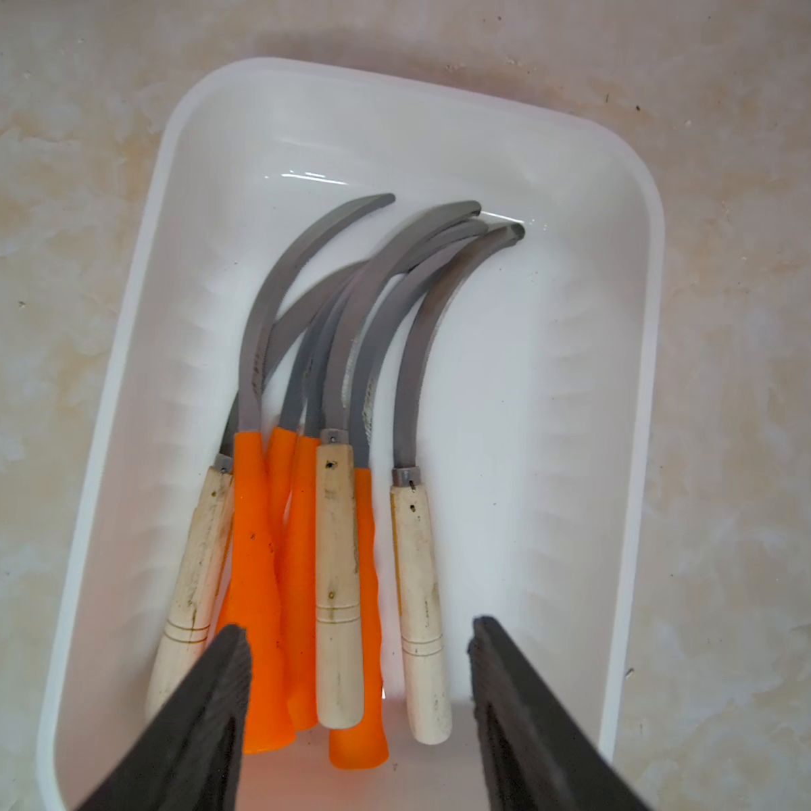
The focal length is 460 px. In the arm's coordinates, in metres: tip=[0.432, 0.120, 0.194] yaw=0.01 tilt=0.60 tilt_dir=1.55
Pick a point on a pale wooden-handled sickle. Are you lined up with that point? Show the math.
Pale wooden-handled sickle: pixel (409, 499)
Going straight down, the gripper lands at: (357, 537)
Gap right in the image ~ 0.028 m
Gap up in the image ~ 0.018 m
Image right, in the arm's axes = (cos(yaw), sin(yaw)) = (cos(0.01), sin(0.01)) = (1.000, 0.010)
Image up, in the arm's axes = (-sin(yaw), cos(yaw)) = (-0.010, 1.000)
Move = gap right * image right + gap up * image up = 0.028 * (1.000, 0.010) + 0.018 * (-0.010, 1.000) = (0.028, 0.018) m
New position = tip + move = (0.432, 0.120) + (0.028, 0.018) = (0.460, 0.138) m
Length of the move = sqrt(0.028**2 + 0.018**2) = 0.033 m
Lined up (within 0.02 m)? 0.033 >= 0.02, so no
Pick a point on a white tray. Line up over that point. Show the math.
White tray: pixel (283, 136)
Going straight down, the gripper lands at: (357, 537)
Gap right in the image ~ -0.044 m
Gap up in the image ~ 0.204 m
Image right, in the arm's axes = (cos(yaw), sin(yaw)) = (cos(0.01), sin(0.01)) = (1.000, 0.010)
Image up, in the arm's axes = (-sin(yaw), cos(yaw)) = (-0.010, 1.000)
Move = gap right * image right + gap up * image up = -0.044 * (1.000, 0.010) + 0.204 * (-0.010, 1.000) = (-0.046, 0.204) m
New position = tip + move = (0.432, 0.120) + (-0.046, 0.204) = (0.386, 0.324) m
Length of the move = sqrt((-0.046)**2 + 0.204**2) = 0.209 m
Lined up before the move (within 0.02 m)? 0.209 >= 0.02, so no
